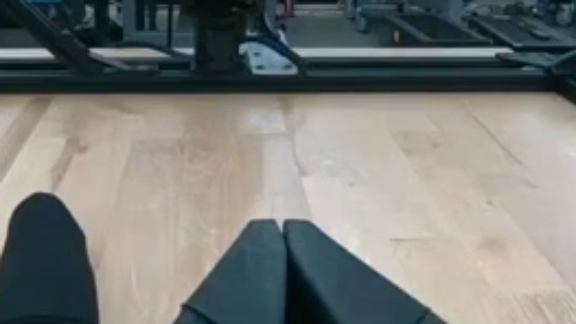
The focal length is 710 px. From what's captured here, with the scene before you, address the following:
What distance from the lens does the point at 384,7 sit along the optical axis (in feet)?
11.013

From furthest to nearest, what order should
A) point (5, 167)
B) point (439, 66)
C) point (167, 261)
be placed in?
1. point (439, 66)
2. point (5, 167)
3. point (167, 261)

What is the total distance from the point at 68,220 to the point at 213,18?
33.9 centimetres

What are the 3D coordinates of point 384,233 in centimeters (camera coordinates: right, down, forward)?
(6.3, 4.7, 49.0)

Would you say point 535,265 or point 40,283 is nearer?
point 40,283

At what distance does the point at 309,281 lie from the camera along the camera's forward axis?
0.282 feet

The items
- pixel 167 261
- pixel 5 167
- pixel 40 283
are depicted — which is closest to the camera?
pixel 40 283

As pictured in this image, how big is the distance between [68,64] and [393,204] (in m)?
0.377

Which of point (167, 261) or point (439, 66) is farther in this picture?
point (439, 66)

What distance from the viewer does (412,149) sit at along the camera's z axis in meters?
0.612

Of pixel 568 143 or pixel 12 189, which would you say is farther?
pixel 568 143

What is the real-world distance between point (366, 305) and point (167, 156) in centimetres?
51.5

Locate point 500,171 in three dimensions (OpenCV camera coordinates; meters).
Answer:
(0.166, 0.007, 0.584)

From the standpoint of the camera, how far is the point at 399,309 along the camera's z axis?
0.078 meters

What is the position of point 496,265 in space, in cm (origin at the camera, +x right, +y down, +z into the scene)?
(12.7, 6.3, 45.9)

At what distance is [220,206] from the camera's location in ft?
1.672

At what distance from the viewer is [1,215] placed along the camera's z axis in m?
0.482

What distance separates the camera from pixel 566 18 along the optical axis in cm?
356.7

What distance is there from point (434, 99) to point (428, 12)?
2.557 m

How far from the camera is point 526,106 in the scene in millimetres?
722

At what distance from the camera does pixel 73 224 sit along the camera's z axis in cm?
44.2

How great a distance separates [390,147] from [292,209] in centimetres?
14.0

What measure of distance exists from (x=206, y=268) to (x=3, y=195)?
0.177 meters
